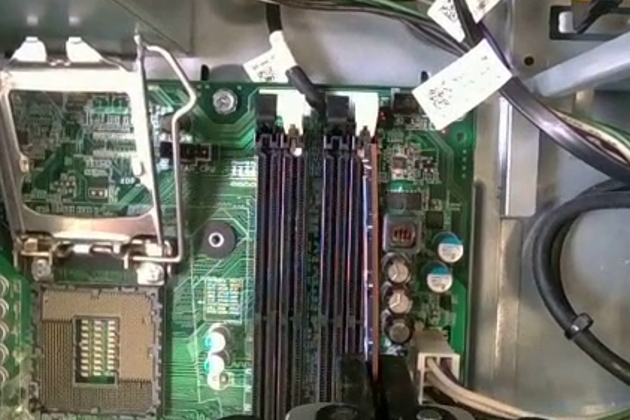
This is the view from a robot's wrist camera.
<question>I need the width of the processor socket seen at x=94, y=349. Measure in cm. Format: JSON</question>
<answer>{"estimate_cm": 3.9}</answer>
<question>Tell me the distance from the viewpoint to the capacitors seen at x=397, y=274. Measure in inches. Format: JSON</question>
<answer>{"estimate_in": 6.9}</answer>
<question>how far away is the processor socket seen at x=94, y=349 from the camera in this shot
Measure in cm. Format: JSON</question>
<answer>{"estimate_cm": 18.9}</answer>
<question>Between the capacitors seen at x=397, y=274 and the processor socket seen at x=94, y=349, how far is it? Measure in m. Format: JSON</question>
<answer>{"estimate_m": 0.100}</answer>
